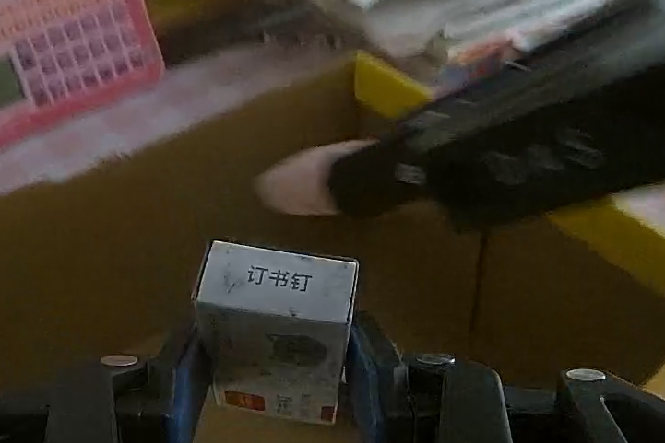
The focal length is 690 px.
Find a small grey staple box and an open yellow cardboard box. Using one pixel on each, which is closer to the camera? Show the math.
Small grey staple box: at (277, 328), depth ≈ 12.5 cm
Open yellow cardboard box: at (113, 257), depth ≈ 31.6 cm
Depths: 12.5 < 31.6
Answer: small grey staple box
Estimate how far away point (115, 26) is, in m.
0.571
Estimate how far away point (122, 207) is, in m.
0.307
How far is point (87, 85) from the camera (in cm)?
56.0
